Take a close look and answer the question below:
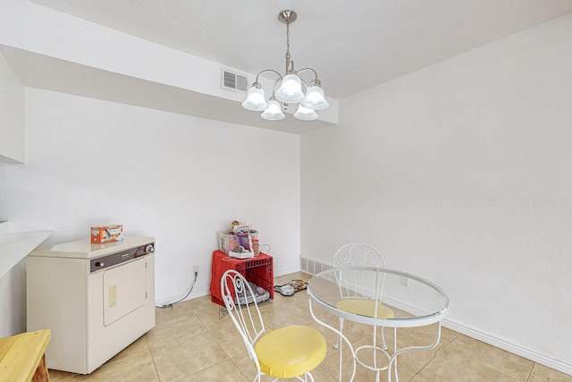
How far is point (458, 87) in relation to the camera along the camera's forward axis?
218 centimetres

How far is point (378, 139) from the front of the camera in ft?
9.21

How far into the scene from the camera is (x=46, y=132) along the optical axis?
2.15 meters

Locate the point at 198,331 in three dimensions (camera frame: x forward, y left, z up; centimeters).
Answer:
(221, 80, -128)

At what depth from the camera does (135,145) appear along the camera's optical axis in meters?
2.55

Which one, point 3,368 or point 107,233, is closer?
point 3,368

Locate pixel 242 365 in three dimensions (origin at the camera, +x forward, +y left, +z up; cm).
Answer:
(178, 32, -128)

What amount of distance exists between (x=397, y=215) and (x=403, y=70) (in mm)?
1496

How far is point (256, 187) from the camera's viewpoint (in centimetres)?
342

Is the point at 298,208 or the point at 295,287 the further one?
the point at 298,208

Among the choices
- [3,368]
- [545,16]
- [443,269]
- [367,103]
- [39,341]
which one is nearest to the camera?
[3,368]

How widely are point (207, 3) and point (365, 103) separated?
1999 mm

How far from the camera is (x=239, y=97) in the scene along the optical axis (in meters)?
2.44

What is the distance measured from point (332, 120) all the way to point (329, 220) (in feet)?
4.48

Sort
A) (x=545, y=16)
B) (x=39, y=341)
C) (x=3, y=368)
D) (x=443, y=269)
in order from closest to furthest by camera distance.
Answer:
(x=3, y=368), (x=39, y=341), (x=545, y=16), (x=443, y=269)

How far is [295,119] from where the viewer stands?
10.1ft

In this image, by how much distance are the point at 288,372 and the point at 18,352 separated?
115cm

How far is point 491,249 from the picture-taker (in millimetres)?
2014

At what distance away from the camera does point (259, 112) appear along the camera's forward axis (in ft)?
9.25

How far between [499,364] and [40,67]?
402 cm

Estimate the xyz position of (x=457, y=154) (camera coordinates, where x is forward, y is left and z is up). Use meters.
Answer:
(2.19, -1.55, 0.33)

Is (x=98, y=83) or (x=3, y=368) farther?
(x=98, y=83)

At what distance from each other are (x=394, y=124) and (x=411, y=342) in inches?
82.5
